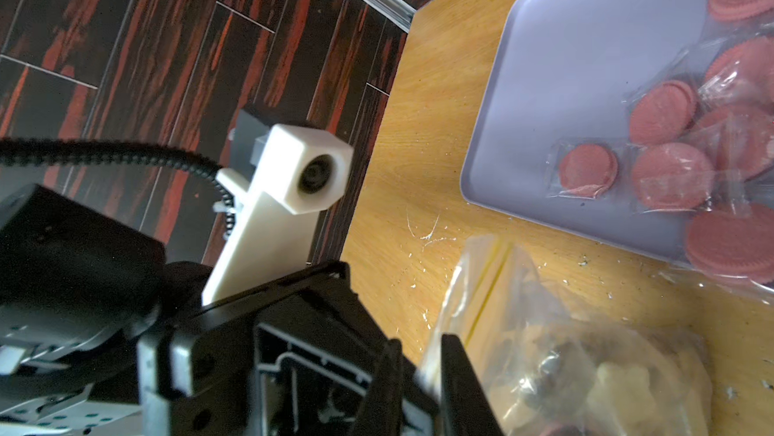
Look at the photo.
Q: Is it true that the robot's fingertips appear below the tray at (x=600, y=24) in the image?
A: Yes.
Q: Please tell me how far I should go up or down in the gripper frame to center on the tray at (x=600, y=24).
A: Shift 9.1 cm up.
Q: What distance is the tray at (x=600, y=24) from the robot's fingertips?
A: Close to 33.1 cm.
